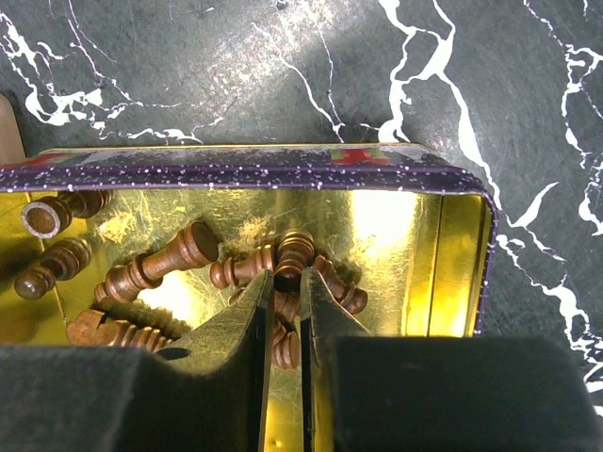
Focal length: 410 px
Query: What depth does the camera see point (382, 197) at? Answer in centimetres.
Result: 16.5
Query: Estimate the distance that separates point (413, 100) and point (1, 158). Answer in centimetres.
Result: 15.8
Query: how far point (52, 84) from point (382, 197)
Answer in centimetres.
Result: 13.6
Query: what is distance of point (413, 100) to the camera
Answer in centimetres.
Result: 15.5
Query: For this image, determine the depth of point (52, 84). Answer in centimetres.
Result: 15.8
